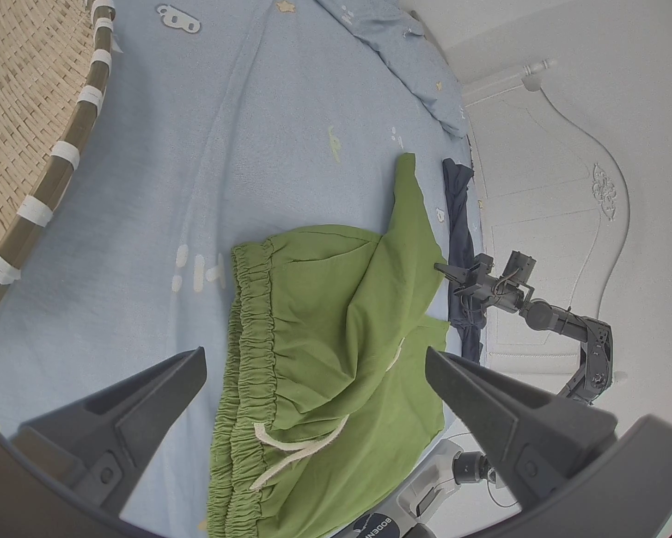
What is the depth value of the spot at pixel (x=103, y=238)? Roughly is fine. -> 11 cm
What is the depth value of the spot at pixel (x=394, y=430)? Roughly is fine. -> 33 cm
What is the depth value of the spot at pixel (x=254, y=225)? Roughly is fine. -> 20 cm
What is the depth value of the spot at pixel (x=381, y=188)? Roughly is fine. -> 35 cm
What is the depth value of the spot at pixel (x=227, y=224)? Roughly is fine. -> 18 cm
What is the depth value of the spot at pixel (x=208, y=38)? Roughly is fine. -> 15 cm
